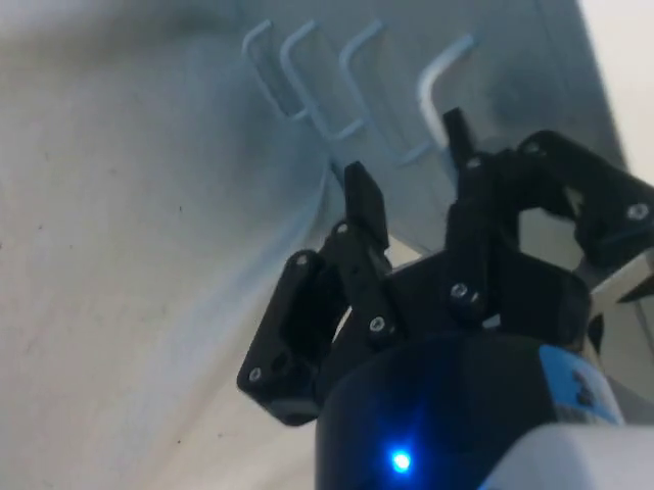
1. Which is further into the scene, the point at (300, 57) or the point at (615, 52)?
point at (300, 57)
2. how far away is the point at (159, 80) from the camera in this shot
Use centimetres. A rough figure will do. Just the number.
45
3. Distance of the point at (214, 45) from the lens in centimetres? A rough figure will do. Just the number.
46
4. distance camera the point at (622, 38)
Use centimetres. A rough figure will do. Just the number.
17
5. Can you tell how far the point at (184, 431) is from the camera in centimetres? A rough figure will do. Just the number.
55
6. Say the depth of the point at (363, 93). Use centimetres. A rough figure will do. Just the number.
31
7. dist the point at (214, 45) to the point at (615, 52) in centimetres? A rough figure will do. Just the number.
34
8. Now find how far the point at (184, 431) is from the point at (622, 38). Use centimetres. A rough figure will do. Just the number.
49
